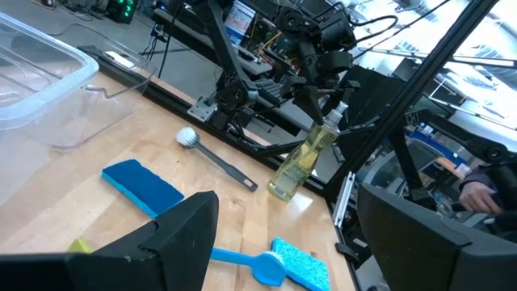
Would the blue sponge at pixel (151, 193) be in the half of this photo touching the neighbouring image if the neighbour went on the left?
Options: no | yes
yes
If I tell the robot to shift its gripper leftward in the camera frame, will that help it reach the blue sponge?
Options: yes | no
yes
